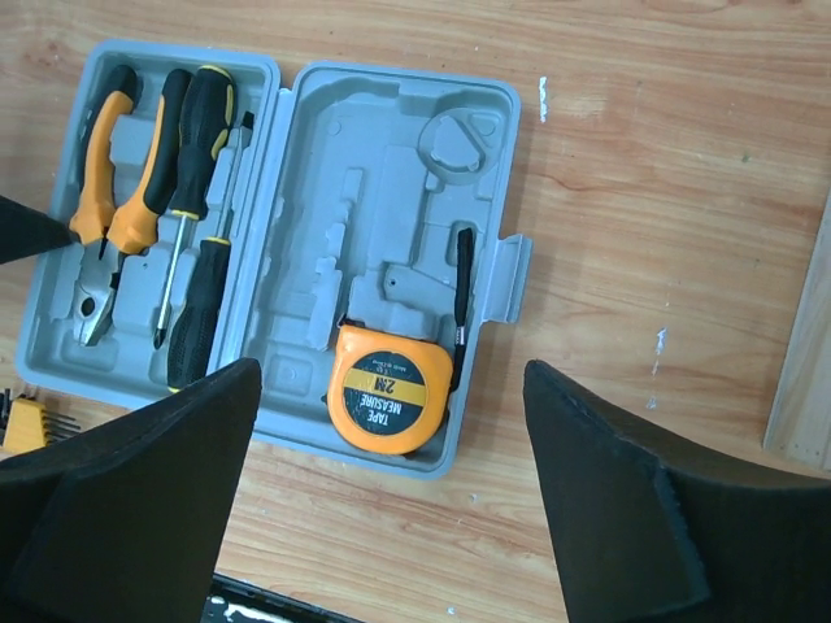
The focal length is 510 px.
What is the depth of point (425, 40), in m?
0.29
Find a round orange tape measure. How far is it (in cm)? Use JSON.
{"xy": [387, 392], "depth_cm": 24.3}
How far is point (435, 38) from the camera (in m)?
0.29
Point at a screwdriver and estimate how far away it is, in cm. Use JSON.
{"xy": [209, 100], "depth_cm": 27.4}
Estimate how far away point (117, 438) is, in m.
0.09
